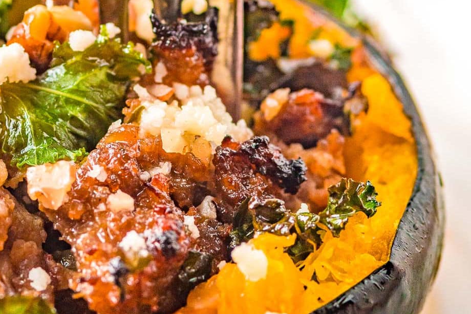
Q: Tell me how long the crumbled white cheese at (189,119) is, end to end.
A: 0.015 m
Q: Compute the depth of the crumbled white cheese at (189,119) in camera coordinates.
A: 0.194 m
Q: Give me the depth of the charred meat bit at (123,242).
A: 0.177 m
